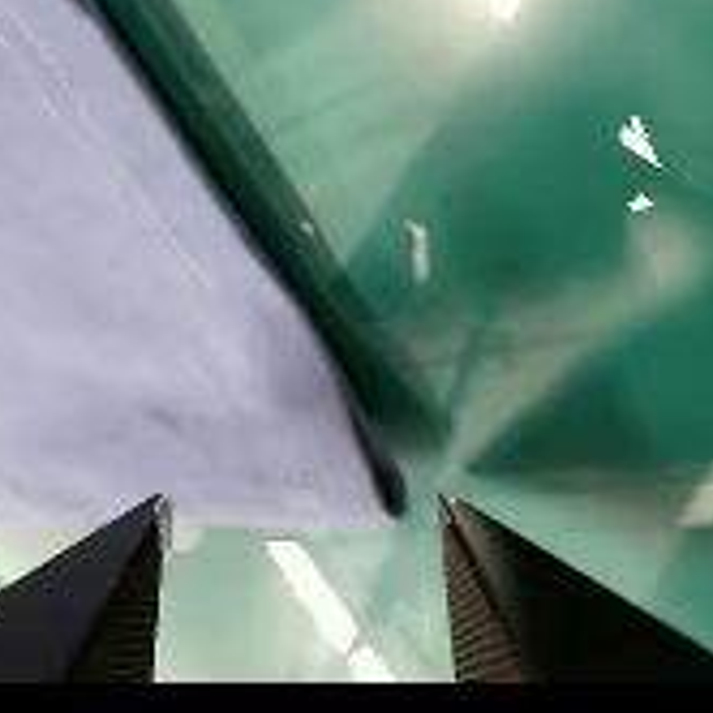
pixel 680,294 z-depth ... 14.3 cm.
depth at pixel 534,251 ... 14.8 cm.
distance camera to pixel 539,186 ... 14.2 cm.
